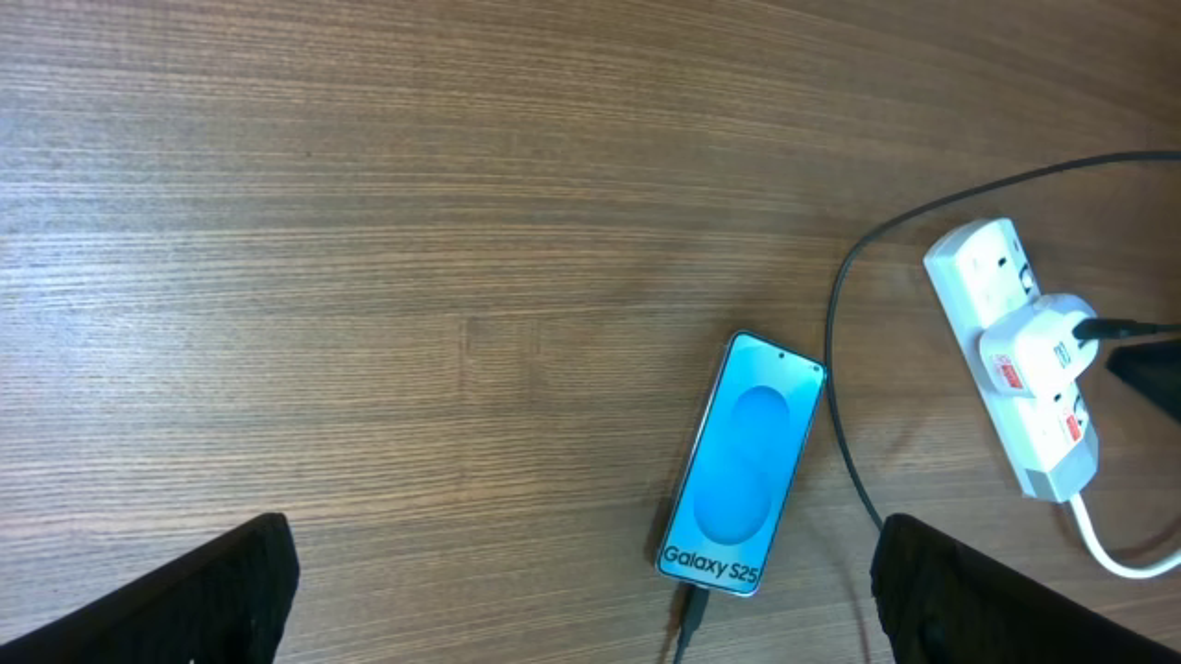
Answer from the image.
On a slide of this picture viewed from its printed side, which way from the socket is the cyan-screened smartphone, left or right? -> left
From the camera's view, the space between the socket and the cyan-screened smartphone lies on which side of the cyan-screened smartphone, right or left? -> right
Would the socket have a bigger row number than the cyan-screened smartphone in an image array where row 0 is the top? -> no
